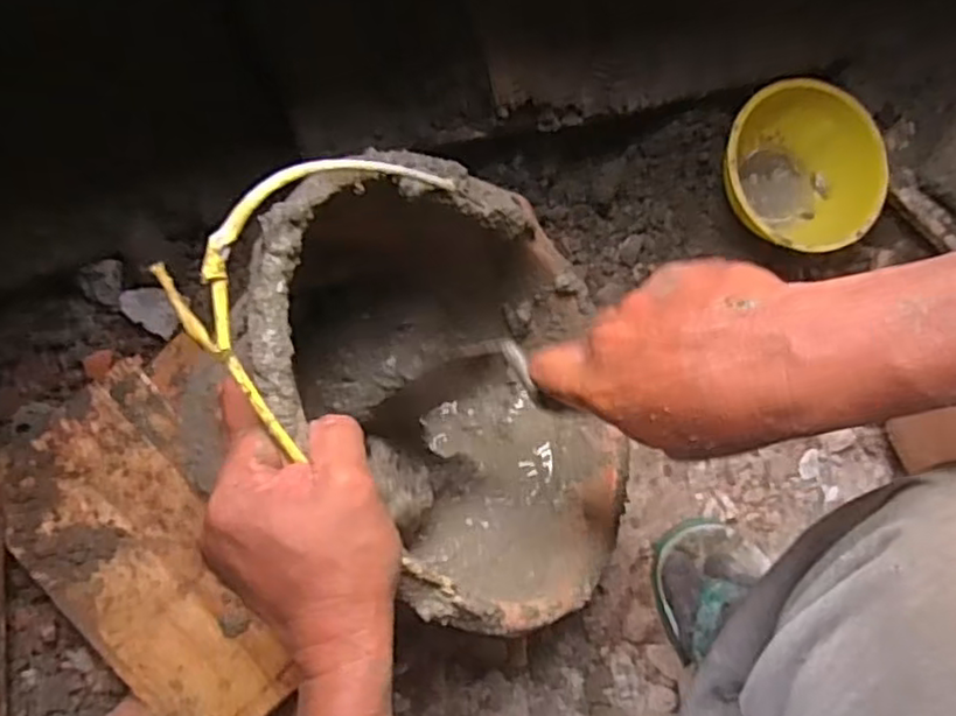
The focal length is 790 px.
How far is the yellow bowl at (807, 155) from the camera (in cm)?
66.6
